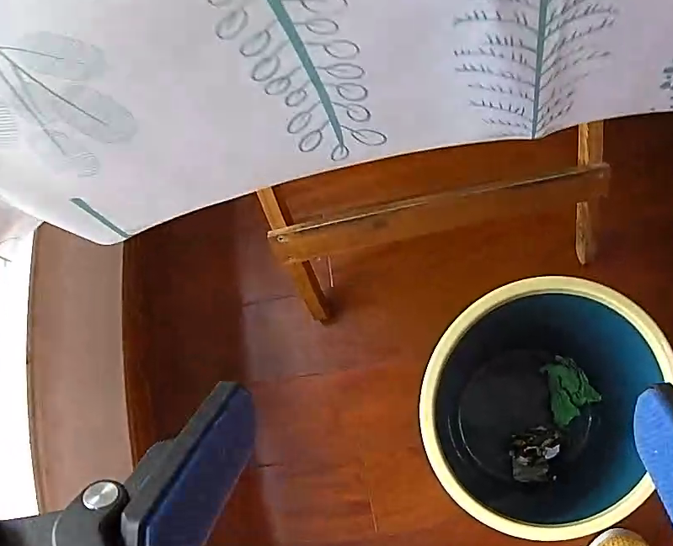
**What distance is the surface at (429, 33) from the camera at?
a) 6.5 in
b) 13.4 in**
a

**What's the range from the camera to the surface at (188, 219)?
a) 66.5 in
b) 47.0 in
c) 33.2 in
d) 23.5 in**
c

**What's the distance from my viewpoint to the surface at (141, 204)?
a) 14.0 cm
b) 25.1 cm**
b

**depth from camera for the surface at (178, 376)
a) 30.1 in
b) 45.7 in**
a

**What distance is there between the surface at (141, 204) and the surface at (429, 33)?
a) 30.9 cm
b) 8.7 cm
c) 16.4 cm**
c

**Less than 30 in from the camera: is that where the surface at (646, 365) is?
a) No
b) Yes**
b

